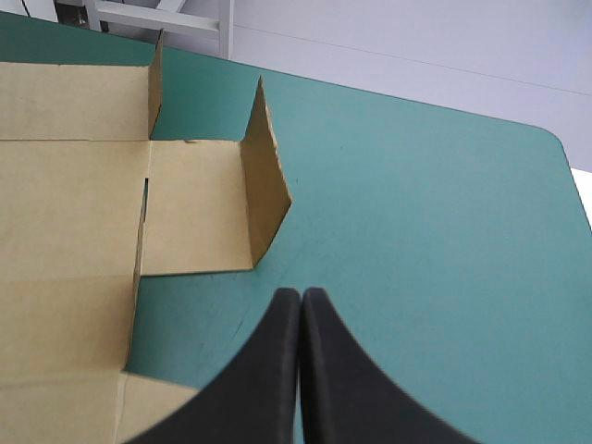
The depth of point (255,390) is 7.3cm.
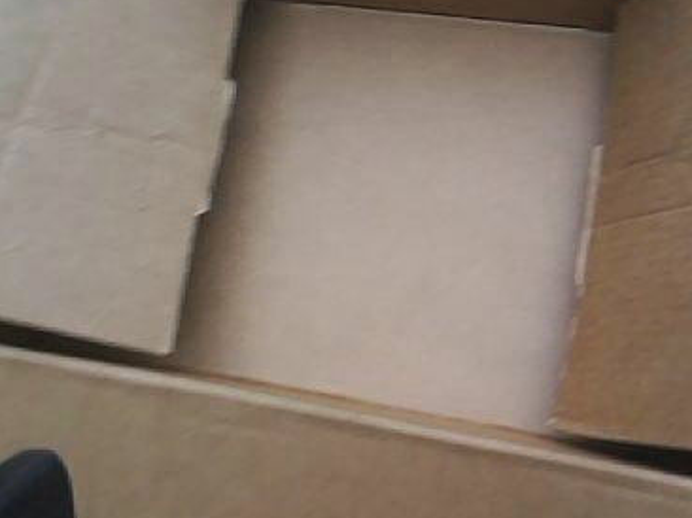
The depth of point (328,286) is 40.0cm.
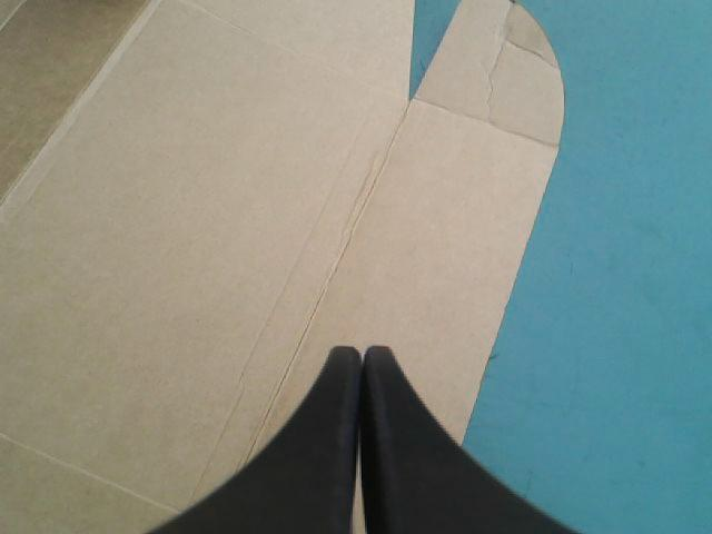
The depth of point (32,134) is 33.8cm.
